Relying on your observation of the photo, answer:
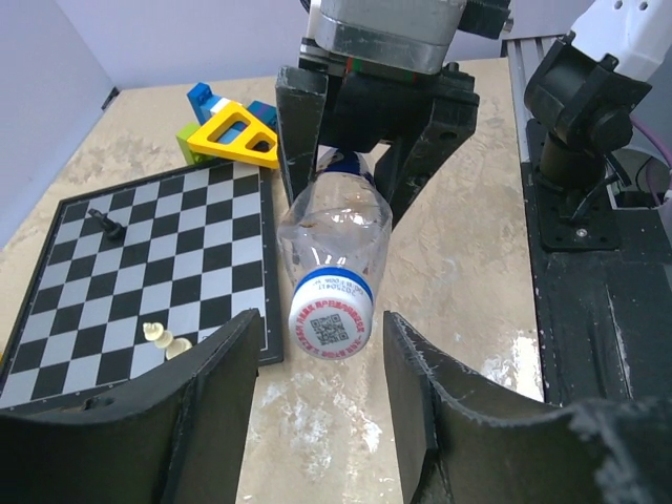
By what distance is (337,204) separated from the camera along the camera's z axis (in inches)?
7.45

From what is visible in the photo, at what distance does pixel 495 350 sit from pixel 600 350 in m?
0.086

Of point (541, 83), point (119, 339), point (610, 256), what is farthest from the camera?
point (119, 339)

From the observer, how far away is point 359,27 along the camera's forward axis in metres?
0.121

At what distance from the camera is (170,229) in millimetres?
507

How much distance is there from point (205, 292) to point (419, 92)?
0.340 meters

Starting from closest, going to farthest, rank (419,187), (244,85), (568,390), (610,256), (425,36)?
1. (425,36)
2. (419,187)
3. (568,390)
4. (610,256)
5. (244,85)

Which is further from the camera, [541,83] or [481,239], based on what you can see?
[481,239]

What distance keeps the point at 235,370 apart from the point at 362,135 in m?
0.159

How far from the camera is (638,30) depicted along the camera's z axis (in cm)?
30.0

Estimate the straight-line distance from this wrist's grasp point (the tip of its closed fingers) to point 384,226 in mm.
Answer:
62

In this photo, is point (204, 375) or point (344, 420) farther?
point (344, 420)

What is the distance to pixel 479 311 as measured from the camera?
0.394 m

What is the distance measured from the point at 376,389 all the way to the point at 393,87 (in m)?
0.274

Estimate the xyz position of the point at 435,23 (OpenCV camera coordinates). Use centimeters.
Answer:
(2.7, -6.8, 11.9)

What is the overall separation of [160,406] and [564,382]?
14.00 inches

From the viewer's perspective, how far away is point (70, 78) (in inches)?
28.35

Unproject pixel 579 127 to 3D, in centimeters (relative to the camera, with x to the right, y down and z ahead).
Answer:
(20.3, -11.0, 34.8)

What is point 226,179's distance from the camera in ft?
1.781

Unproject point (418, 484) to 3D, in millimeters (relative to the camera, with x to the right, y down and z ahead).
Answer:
(15, 46, 82)

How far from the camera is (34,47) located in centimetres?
65.9

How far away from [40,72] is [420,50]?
789 mm

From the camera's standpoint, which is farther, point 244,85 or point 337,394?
point 244,85

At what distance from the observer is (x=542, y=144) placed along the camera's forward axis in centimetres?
48.9

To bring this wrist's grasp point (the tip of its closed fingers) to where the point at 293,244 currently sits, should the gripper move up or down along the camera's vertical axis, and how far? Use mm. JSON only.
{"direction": "up", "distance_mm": 29}

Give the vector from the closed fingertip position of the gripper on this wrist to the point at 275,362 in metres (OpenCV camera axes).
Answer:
(-0.055, 0.077, 0.237)

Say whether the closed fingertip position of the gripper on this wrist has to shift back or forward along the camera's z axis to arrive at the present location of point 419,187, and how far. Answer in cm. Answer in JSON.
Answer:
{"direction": "forward", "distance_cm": 6.9}
